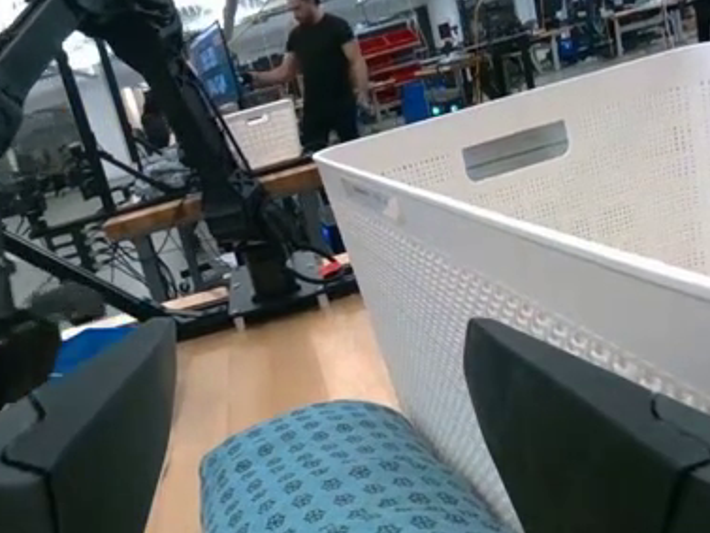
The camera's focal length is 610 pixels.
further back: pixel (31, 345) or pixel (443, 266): pixel (31, 345)
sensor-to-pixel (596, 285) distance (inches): 5
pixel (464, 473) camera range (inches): 12
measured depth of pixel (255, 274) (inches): 30
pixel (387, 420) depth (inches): 14
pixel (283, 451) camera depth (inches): 13
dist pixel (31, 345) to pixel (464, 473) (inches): 12
